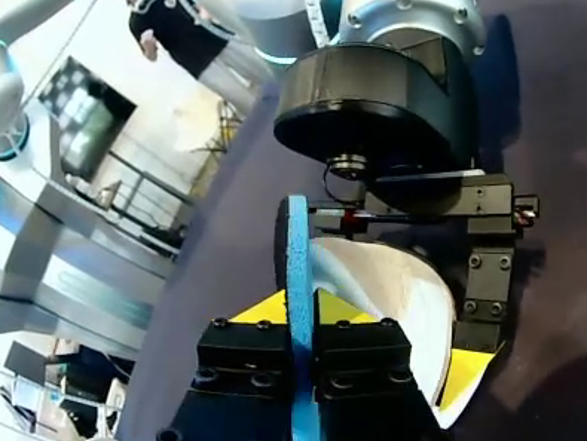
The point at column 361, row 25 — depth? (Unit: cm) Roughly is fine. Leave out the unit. 15
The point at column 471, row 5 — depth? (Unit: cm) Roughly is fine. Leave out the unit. 12
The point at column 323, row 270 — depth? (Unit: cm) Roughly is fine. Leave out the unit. 14
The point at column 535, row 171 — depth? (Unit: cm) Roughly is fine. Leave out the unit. 16
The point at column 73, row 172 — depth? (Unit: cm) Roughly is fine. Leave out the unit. 223
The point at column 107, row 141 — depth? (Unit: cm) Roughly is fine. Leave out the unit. 233
